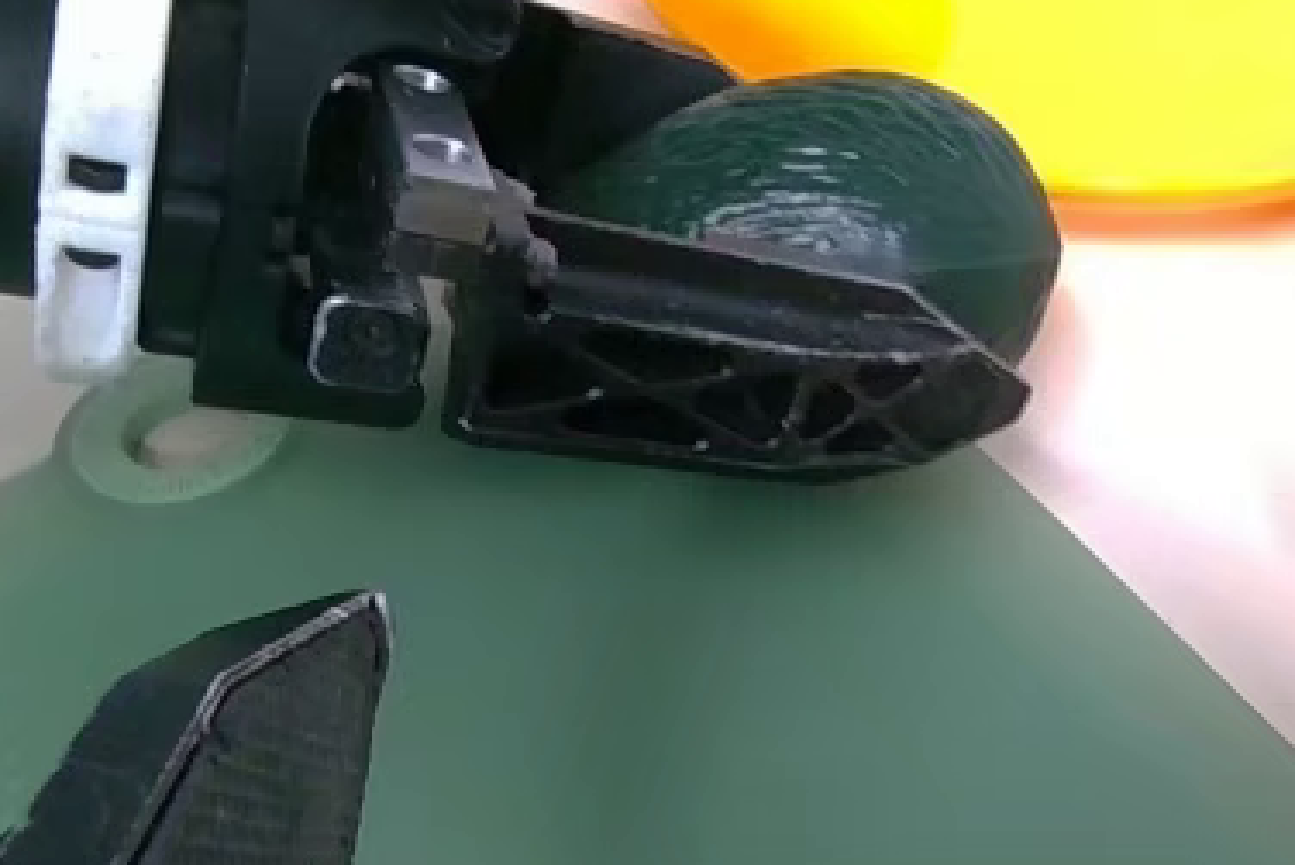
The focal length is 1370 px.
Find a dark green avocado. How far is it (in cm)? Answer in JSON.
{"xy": [869, 170], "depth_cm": 18.6}
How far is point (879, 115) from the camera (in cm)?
19.1
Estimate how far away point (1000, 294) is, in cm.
19.7
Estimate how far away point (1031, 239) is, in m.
0.200
